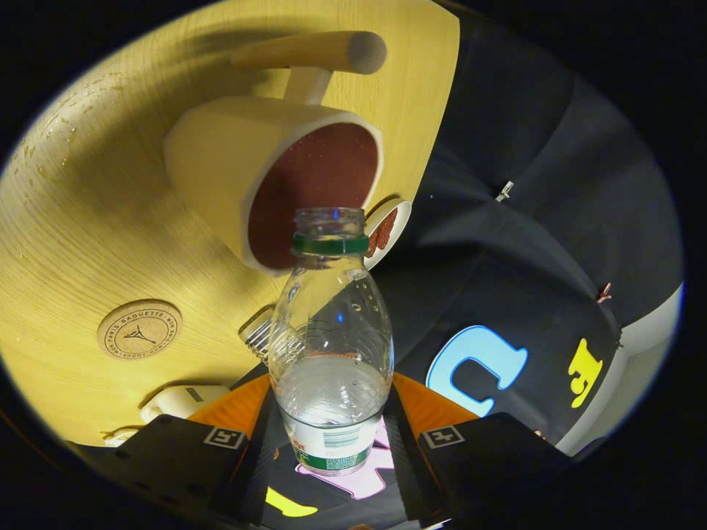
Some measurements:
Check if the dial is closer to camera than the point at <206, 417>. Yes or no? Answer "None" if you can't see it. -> None
Which is closest to the camera between the point at <518, 230> and the round cork coaster? Answer "None" if you can't see it. -> The round cork coaster
If you stretched a string from the point at <393, 302> straight to the point at <519, 309>, how long would it be? -> About 0.469 meters
